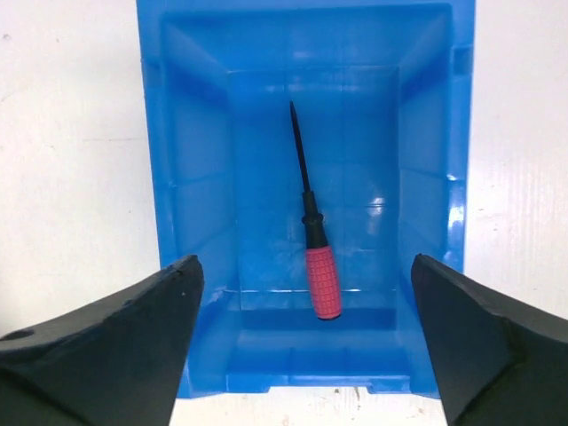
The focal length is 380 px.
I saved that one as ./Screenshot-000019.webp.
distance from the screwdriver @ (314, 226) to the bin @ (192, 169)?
Around 0.104 metres

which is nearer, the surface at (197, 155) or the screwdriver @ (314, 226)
The surface at (197, 155)

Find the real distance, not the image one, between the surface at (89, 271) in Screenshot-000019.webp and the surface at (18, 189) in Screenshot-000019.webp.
Around 0.084 metres

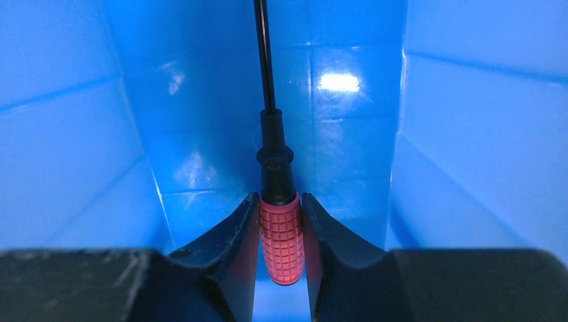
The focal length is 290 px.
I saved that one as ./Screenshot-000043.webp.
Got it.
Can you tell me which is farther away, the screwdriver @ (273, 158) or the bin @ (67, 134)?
The screwdriver

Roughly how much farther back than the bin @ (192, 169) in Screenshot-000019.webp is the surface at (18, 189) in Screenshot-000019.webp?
Around 0.104 metres

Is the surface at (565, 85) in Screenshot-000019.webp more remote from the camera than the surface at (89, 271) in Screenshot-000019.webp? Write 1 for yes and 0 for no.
0

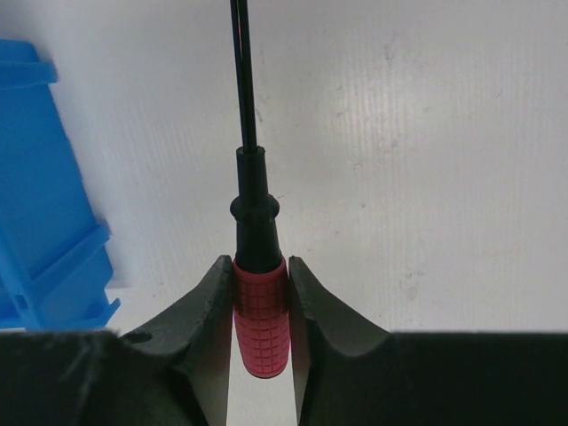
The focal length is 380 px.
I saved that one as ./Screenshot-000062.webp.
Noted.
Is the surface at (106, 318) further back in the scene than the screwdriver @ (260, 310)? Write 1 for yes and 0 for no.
1

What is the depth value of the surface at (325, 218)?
Around 0.321 metres

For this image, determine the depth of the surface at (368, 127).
Around 0.291 metres

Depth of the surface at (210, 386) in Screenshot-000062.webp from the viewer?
Around 0.080 metres

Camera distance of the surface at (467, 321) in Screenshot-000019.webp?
Around 0.095 metres

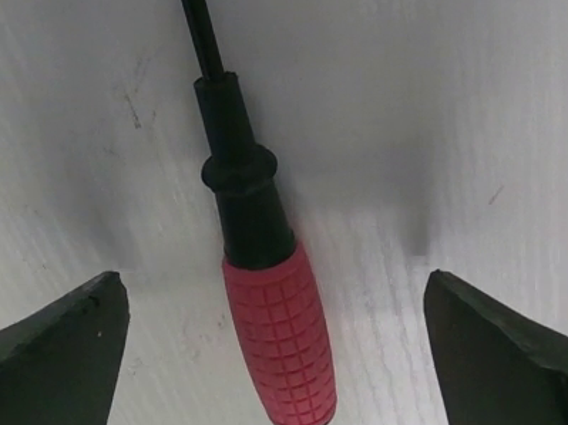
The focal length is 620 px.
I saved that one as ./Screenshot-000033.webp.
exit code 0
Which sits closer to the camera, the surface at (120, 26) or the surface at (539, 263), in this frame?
The surface at (120, 26)

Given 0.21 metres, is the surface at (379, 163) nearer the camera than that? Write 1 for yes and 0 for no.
1

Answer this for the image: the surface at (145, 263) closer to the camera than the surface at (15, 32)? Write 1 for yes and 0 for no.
0

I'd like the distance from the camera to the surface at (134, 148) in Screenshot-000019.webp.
Around 0.300 metres

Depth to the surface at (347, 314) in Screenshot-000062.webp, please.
Around 0.088 metres

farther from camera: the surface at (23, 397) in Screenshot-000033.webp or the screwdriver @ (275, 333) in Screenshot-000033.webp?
The screwdriver @ (275, 333) in Screenshot-000033.webp

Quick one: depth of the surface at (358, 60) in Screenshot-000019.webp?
Around 0.250 metres

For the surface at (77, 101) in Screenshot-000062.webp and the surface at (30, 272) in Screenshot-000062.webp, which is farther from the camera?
The surface at (77, 101) in Screenshot-000062.webp

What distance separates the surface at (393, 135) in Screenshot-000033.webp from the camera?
Around 0.136 metres

